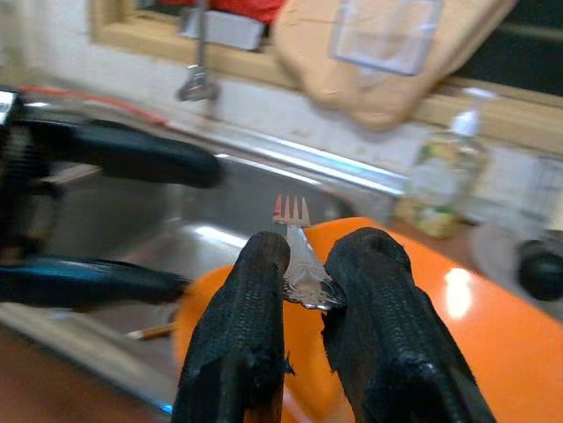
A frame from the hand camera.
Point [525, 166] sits 19.7 inches from the camera.
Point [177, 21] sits 27.1 inches from the camera.
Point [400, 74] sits 19.0 inches from the camera.
